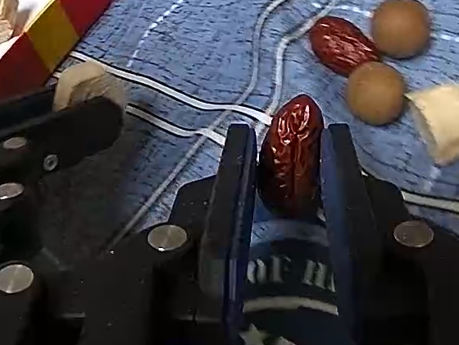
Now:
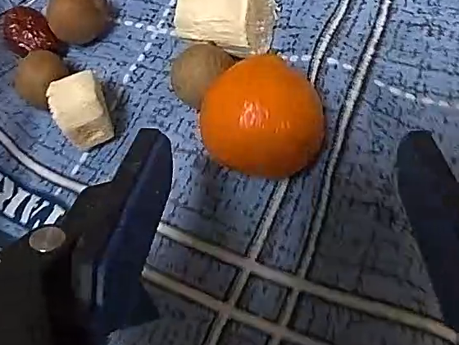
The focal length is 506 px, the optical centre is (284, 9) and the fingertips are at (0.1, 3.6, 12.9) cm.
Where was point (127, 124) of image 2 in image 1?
out of view
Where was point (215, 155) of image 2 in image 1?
out of view
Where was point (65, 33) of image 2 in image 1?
[388, 47]
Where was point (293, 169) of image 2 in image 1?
out of view
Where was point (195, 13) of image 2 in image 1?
out of view
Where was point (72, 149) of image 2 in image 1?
[422, 165]
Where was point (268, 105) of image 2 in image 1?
out of view
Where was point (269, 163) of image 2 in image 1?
out of view
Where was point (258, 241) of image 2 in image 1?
out of view
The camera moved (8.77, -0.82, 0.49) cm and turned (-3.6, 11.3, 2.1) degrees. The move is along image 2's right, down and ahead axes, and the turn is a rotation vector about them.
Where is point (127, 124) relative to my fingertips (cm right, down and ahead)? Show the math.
In image 1: out of view, so can't triangulate
Depth by eye: about 16.3 cm
Right of the camera: about -5.3 cm
Down from the camera: about 3.9 cm
From the fingertips = (right, down, depth) - fingertips = (-5.3, 3.9, 16.3) - (0.1, 3.6, 12.9) = (-5.4, 0.3, 3.4) cm
Between the fingers? no
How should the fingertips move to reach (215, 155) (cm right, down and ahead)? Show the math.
In image 1: out of view, so can't triangulate
Depth by eye: about 13.7 cm
Right of the camera: about -1.9 cm
Down from the camera: about 4.1 cm
From the fingertips = (right, down, depth) - fingertips = (-1.9, 4.1, 13.7) - (0.1, 3.6, 12.9) = (-2.0, 0.5, 0.8) cm
Between the fingers? maybe
